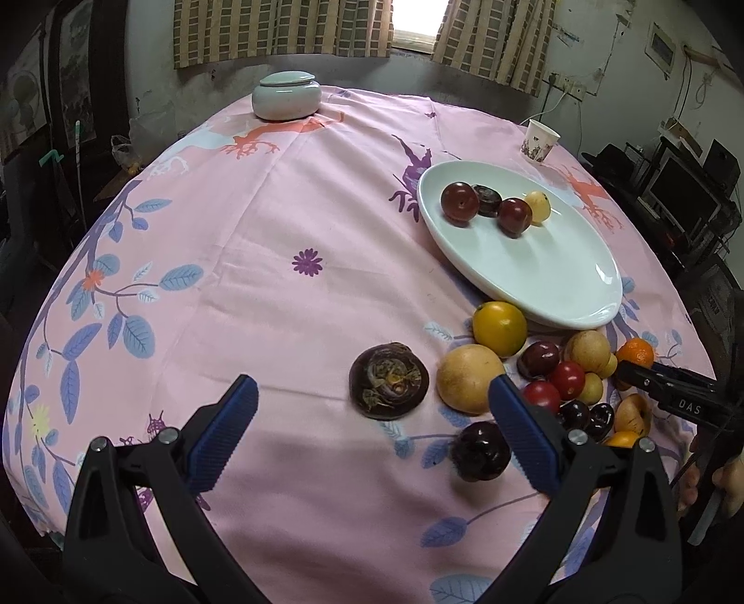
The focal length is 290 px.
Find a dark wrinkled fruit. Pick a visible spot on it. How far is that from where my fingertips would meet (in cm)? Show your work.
Where the fingertips would meet: at (371, 369), depth ≈ 13.1 cm
Dark wrinkled fruit: at (388, 381), depth ≈ 15.2 cm
Ahead = object depth - fingertip depth = 15.2 - 13.1 = 2.1 cm
Right of the fingertips ≈ 0.9 cm
Down from the fingertips ≈ 1.3 cm
Straight-line distance = √(ahead² + right² + down²) = √(2.1² + 0.9² + 1.3²) = 2.6 cm
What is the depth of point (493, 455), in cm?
12.7
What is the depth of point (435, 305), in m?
0.216
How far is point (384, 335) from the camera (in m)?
0.195
